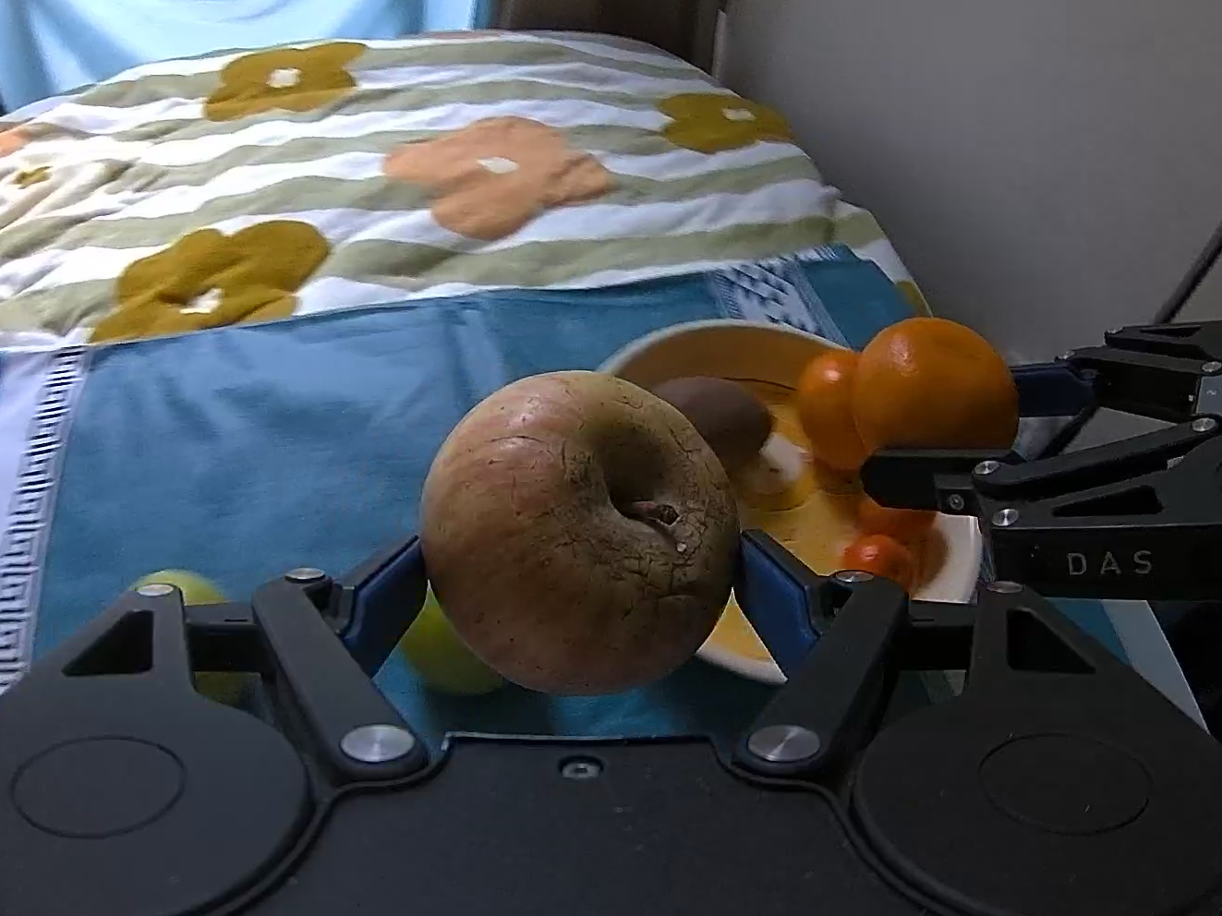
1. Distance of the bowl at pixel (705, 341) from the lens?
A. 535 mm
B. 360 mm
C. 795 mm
B
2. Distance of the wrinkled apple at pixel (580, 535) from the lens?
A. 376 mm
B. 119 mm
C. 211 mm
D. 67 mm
B
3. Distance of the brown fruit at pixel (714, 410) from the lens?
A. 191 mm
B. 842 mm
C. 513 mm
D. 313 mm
D
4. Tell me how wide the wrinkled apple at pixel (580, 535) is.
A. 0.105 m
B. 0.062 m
B
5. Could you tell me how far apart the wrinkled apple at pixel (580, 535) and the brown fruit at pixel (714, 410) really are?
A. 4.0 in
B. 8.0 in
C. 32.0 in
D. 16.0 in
B
